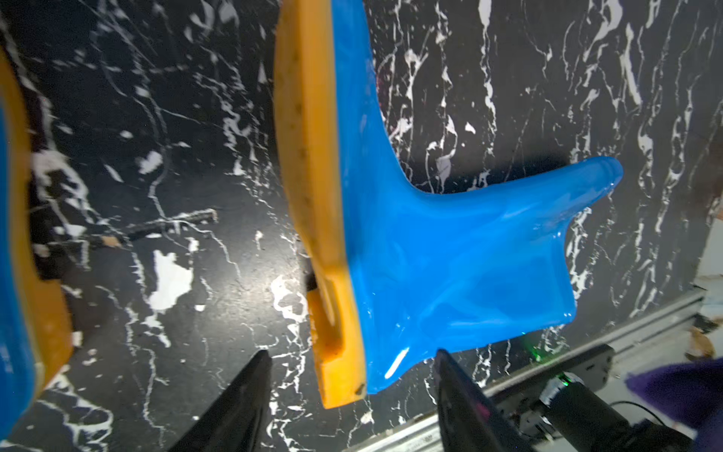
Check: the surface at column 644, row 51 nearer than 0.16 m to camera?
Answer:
No.
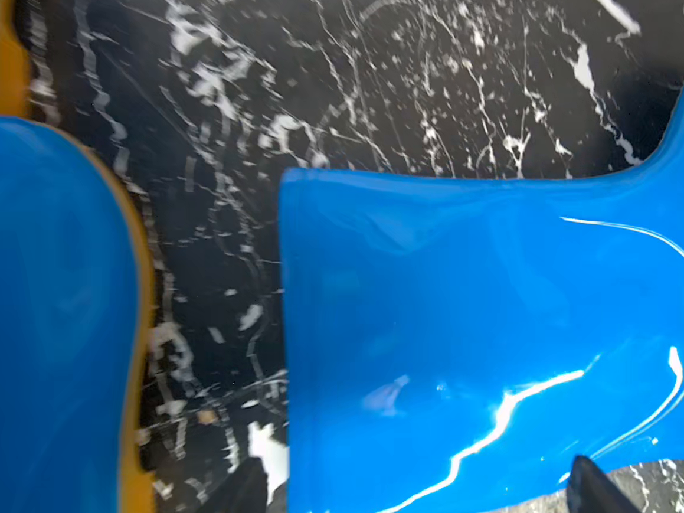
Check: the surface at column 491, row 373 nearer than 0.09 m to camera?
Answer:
No.
